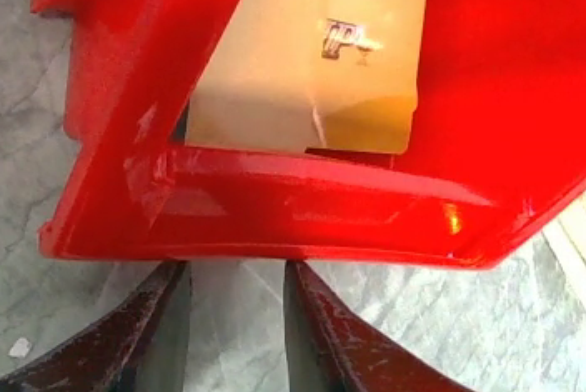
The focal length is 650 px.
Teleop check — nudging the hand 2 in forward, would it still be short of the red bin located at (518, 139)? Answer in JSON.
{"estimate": false}
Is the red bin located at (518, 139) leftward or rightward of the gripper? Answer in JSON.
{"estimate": "right"}
